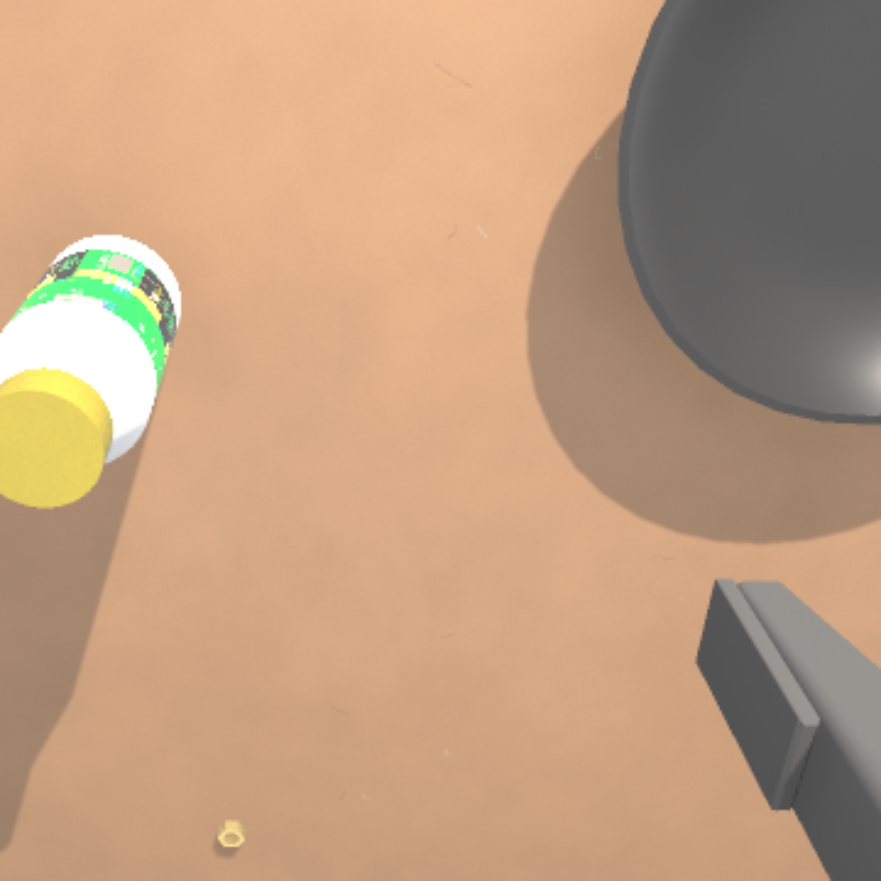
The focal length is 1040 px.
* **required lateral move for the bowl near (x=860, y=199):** right
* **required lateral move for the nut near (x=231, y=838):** left
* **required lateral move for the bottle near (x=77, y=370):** left
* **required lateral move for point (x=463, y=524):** right
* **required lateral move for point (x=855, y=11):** right
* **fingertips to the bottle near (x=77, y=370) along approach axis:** 12 cm
